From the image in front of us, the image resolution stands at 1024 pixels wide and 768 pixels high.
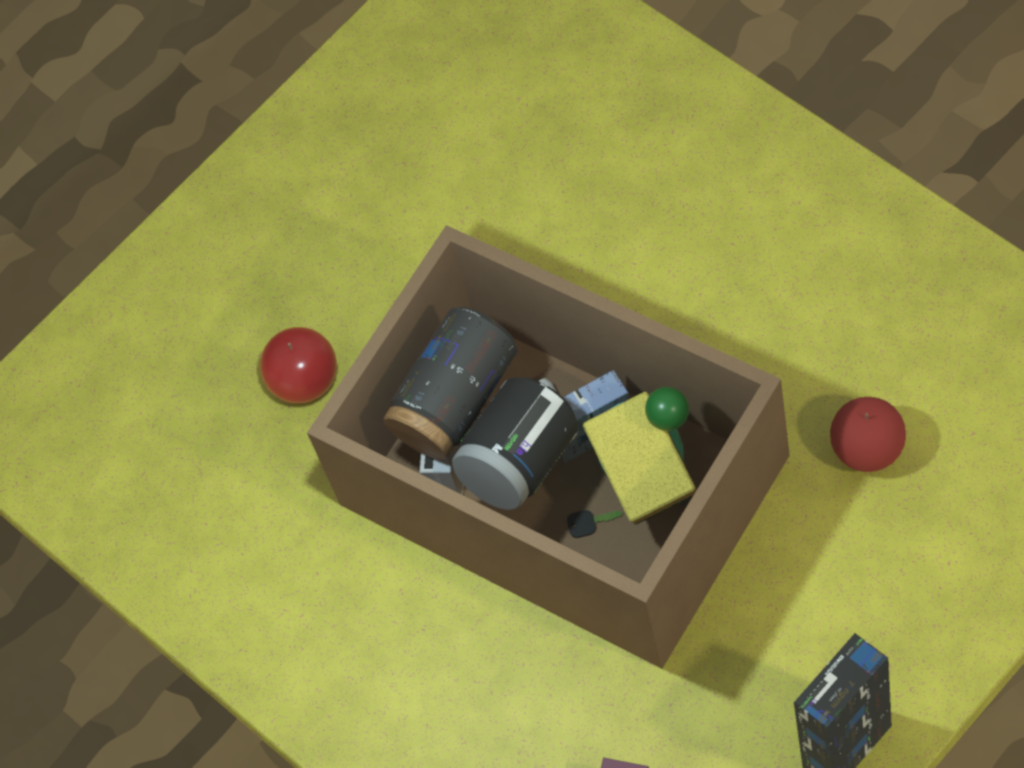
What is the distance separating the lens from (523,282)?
9.014ft

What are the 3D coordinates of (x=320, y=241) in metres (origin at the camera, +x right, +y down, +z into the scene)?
(-0.206, -0.153, 2.981)

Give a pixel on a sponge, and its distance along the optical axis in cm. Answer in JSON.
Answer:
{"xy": [639, 460], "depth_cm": 269.7}

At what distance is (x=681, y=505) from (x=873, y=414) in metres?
0.214

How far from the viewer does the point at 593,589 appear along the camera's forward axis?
8.554 ft

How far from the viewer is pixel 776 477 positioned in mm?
2779

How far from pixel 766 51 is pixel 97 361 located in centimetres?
132.9

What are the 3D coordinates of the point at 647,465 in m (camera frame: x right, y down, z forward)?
(0.132, 0.079, 2.695)

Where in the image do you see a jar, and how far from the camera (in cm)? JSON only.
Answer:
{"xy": [515, 442], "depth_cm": 265.5}

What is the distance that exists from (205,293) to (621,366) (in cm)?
48.0

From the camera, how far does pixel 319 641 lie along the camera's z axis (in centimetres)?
276.8

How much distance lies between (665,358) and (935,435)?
29.2 centimetres

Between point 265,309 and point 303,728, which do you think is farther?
point 265,309

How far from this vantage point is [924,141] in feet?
12.501

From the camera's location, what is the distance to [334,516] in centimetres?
282.9

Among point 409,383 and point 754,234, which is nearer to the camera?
point 409,383

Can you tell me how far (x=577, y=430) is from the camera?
2714 millimetres

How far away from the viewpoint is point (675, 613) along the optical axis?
266.1 cm
